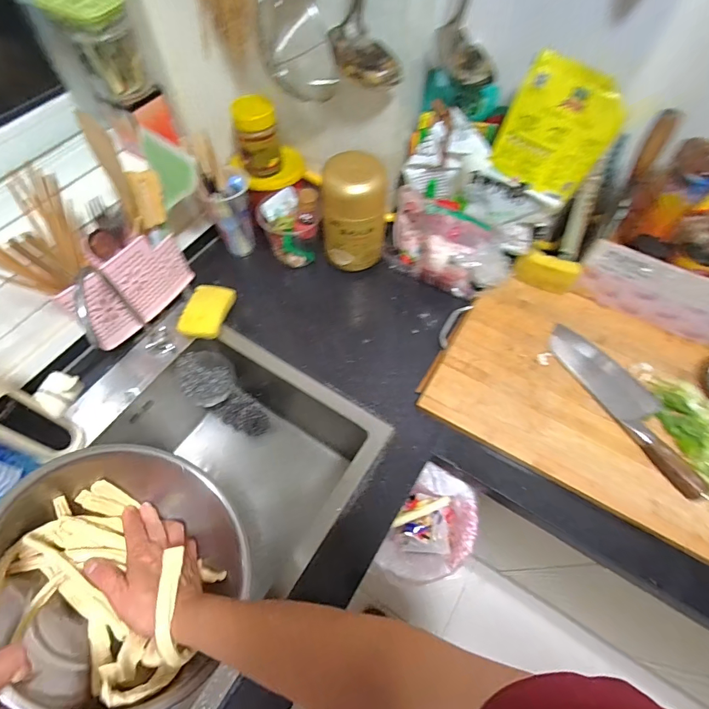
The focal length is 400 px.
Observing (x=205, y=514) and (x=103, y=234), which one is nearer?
(x=205, y=514)

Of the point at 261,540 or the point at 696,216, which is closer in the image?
the point at 696,216

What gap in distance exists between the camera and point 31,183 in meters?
0.491

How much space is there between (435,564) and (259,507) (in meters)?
0.331

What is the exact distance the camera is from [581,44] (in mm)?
512

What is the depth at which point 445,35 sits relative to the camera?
0.562 metres

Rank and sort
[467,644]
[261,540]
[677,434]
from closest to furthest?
[677,434] → [261,540] → [467,644]

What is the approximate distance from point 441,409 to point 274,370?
0.906 feet

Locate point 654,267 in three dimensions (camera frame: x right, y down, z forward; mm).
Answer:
(457, -133, 615)

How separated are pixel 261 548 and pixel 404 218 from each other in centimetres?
64.4

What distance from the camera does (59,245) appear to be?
21.20 inches

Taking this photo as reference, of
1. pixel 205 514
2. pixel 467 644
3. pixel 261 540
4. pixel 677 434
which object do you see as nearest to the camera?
pixel 205 514

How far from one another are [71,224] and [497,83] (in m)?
0.633

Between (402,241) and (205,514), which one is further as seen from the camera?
(402,241)

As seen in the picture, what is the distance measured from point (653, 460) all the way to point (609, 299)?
27.4 cm

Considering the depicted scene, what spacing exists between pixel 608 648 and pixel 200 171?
1.389m

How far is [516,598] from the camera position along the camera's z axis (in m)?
1.108

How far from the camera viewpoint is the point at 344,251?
714mm

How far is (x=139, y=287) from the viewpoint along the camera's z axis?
2.055ft

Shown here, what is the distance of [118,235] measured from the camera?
0.609 m

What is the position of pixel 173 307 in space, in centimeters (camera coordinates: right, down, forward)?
(-31.4, -8.2, 70.0)

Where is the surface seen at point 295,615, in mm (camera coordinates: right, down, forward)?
(-48, 214, 332)

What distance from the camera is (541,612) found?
1.078m
